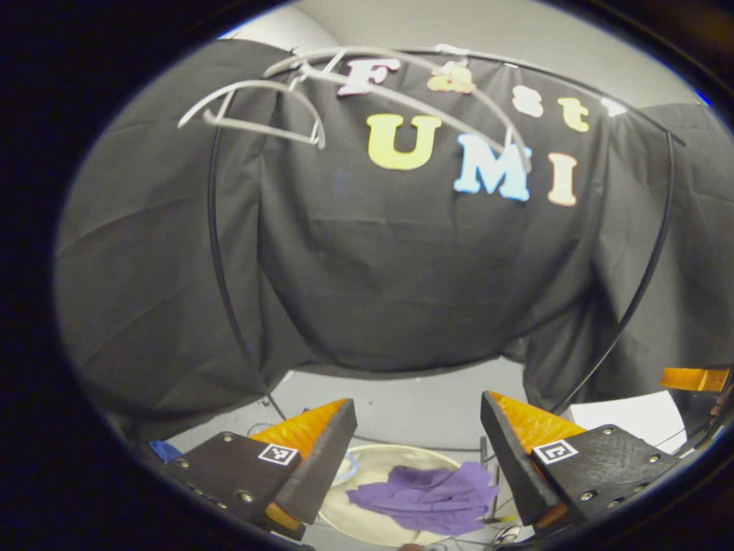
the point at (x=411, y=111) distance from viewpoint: 92.9 cm
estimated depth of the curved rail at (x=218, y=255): 56.1 cm
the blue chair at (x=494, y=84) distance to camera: not in view
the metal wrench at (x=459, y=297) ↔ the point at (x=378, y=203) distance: not in the image
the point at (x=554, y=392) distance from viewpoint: 87.8 cm
